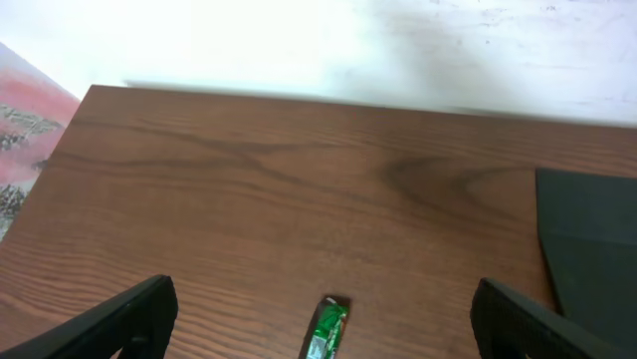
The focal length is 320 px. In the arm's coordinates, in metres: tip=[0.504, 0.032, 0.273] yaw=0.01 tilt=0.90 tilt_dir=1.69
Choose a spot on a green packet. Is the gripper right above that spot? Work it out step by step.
Green packet: at (323, 335)
Spot straight below the gripper: (353, 321)
Error right in the image ≈ -0.029 m
Error up in the image ≈ -0.014 m
Image right, in the arm's axes = (cos(yaw), sin(yaw)) = (cos(0.01), sin(0.01)) = (1.000, 0.010)
Image up, in the arm's axes = (-sin(yaw), cos(yaw)) = (-0.010, 1.000)
Move = error right * image right + error up * image up = -0.029 * (1.000, 0.010) + (-0.014) * (-0.010, 1.000) = (-0.029, -0.014) m
New position = tip + move = (0.504, 0.032) + (-0.029, -0.014) = (0.475, 0.018) m
Length of the move = sqrt((-0.029)^2 + (-0.014)^2) = 0.032 m
Lined up (within 0.02 m)? 0.032 >= 0.02, so no
